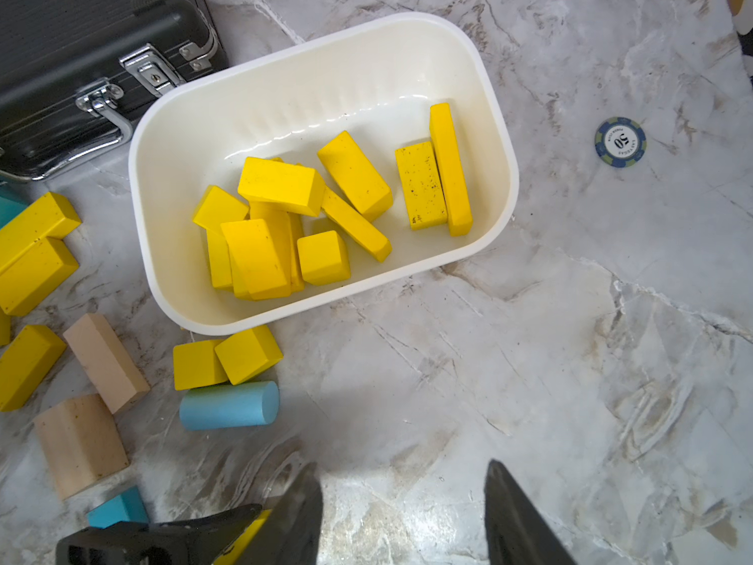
- Say whether the tub at pixel (321, 78) is less than 50cm from the pincer tips.
A) No
B) Yes
- B) Yes
